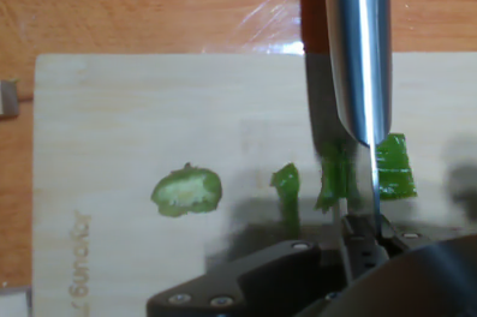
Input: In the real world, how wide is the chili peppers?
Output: around 2.4cm
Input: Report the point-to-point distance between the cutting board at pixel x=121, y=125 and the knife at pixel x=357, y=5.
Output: around 16.2cm
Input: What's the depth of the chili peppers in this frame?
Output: around 29.2cm
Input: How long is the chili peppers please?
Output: around 3.7cm
